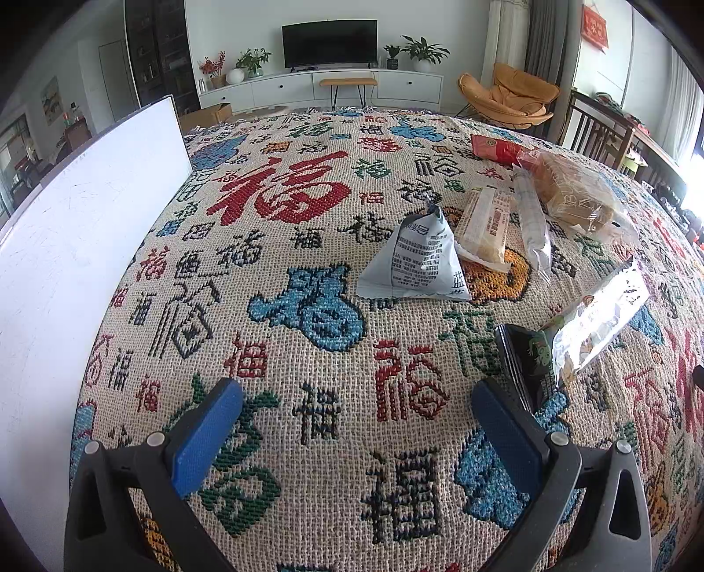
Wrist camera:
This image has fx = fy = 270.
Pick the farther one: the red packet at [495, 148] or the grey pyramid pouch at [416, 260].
red packet
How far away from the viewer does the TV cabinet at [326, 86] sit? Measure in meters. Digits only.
1.891
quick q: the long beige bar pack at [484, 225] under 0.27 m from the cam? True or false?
true
